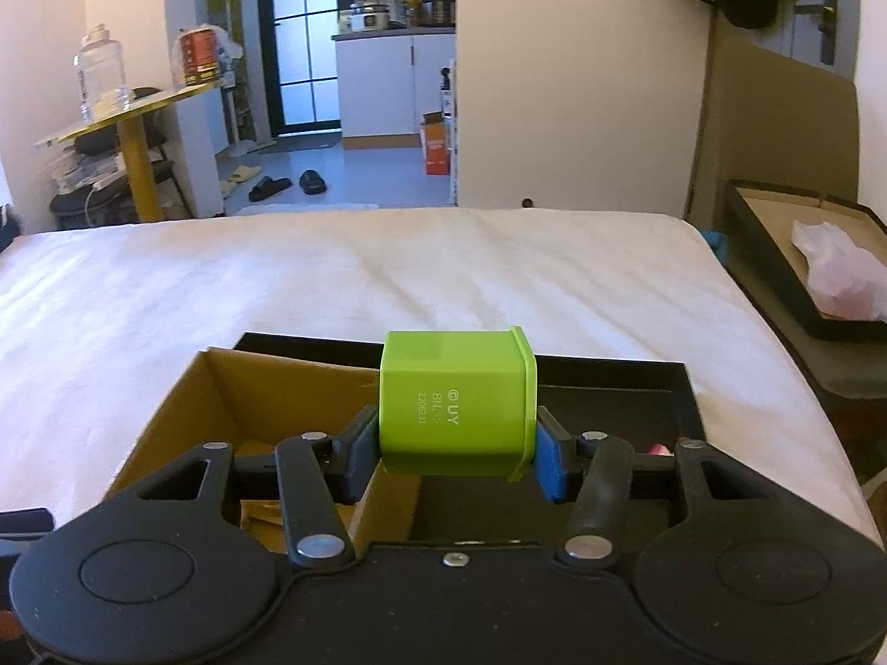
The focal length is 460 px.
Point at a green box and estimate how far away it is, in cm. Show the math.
Pixel: (458, 397)
Endpoints: (379, 401), (536, 404)
Apparent size = sqrt((536 - 379)^2 + (404 - 401)^2) = 157 px
True size: about 4.2 cm
Distance = focal length * true size / apparent size = 460 * 4.2 / 157 = 12.3 cm
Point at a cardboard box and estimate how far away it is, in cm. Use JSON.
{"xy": [434, 129], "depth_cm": 210.6}
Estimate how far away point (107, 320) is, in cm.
49.1
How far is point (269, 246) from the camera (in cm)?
64.6
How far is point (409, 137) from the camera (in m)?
2.67
